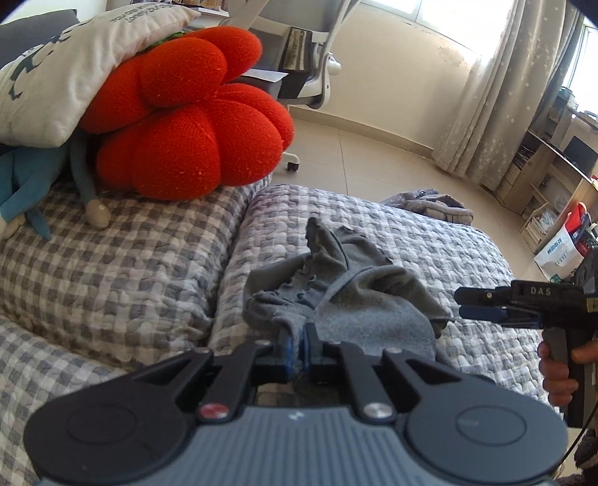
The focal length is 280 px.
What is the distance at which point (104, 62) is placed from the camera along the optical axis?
0.776 ft

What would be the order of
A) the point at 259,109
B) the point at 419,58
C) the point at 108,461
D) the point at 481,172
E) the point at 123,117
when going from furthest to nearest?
the point at 481,172
the point at 419,58
the point at 259,109
the point at 123,117
the point at 108,461

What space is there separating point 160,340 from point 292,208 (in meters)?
0.278

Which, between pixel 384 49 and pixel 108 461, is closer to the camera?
pixel 108 461

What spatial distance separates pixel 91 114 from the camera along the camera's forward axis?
28.0cm

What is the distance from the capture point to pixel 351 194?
1.326 meters

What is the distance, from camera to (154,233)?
0.341m

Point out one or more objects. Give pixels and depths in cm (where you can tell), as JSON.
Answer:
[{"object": "grey garment", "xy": [348, 295]}, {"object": "checked quilt", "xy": [430, 239], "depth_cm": 45.9}]

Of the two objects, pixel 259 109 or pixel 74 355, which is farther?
pixel 259 109

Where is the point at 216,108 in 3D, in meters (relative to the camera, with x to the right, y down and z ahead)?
(-0.123, -0.242, 0.374)

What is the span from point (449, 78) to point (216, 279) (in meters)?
2.298

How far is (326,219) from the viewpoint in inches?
16.93

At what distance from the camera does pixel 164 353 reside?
0.269 m

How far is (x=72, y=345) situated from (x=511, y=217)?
2.633 m

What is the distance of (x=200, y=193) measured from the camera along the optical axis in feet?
1.221

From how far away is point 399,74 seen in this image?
1643 mm

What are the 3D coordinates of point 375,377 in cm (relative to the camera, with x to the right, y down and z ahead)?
(2.3, 3.3, 7.5)

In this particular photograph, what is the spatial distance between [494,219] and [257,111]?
75.85 inches
